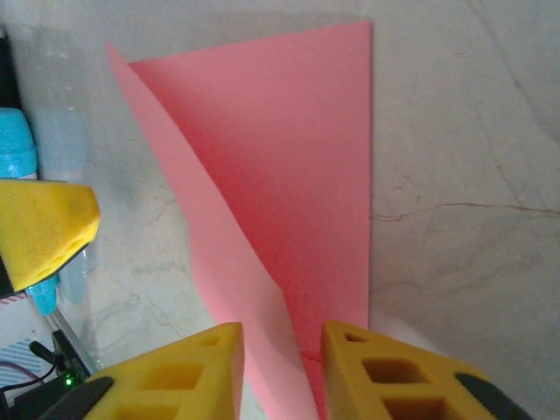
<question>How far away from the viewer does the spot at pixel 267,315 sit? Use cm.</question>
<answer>13.6</answer>
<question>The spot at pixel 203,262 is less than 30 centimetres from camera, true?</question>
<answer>yep</answer>
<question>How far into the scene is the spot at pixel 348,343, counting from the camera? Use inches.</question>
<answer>3.0</answer>
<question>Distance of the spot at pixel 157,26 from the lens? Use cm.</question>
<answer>15.1</answer>
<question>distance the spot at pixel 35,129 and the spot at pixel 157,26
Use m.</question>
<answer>0.256</answer>
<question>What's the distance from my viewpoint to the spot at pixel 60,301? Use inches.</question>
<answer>16.5</answer>
